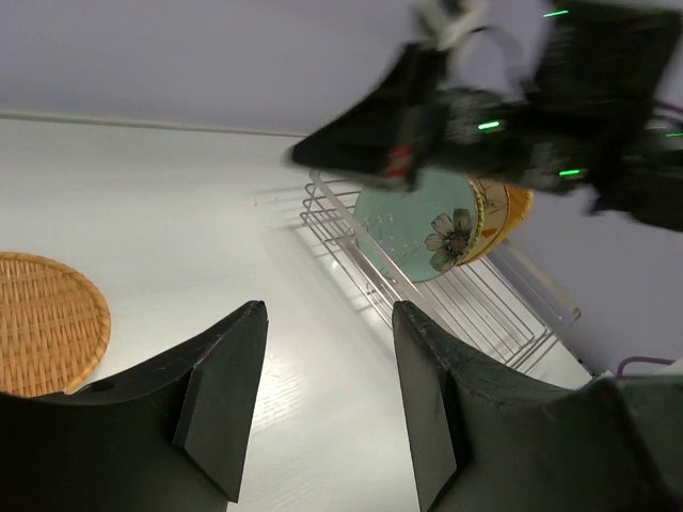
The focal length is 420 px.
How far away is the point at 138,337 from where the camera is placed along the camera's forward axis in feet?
1.40

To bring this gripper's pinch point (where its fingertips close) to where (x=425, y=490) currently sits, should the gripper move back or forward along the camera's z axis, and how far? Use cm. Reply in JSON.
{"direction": "back", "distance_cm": 5.4}

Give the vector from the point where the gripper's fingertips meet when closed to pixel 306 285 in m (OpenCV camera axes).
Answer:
(-0.048, 0.017, 0.443)

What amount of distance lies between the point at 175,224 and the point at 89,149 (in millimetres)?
172

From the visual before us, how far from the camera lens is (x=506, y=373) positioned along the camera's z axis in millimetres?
81

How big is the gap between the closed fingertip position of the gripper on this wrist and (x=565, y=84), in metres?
0.21

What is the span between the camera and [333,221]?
2.376 ft

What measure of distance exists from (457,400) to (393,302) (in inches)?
23.22

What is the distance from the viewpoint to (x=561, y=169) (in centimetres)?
27.2

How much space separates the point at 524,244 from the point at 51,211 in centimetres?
81.5

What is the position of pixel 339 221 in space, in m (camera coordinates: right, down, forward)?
(-0.008, -0.072, 0.740)

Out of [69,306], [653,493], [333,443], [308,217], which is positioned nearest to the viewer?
[653,493]

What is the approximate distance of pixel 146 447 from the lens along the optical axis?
0.06 m

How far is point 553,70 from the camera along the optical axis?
0.809 ft

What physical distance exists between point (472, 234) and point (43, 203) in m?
0.55

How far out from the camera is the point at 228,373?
0.335 feet

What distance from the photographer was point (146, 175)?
59.7cm

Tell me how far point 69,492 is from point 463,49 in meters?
0.32

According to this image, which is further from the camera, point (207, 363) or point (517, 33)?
point (517, 33)

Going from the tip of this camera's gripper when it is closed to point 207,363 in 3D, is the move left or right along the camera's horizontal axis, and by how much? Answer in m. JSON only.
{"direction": "left", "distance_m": 0.023}

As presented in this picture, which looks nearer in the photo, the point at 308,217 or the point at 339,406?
the point at 339,406

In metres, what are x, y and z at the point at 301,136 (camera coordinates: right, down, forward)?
(-0.092, -0.269, 0.892)

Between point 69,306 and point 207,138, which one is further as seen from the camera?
point 207,138

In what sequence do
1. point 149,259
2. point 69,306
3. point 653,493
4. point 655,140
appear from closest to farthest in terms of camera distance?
point 653,493, point 655,140, point 69,306, point 149,259

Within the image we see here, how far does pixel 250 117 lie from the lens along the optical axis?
0.80 metres

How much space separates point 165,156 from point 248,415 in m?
0.61

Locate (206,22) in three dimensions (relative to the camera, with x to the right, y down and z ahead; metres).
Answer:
(-0.209, -0.361, 0.625)
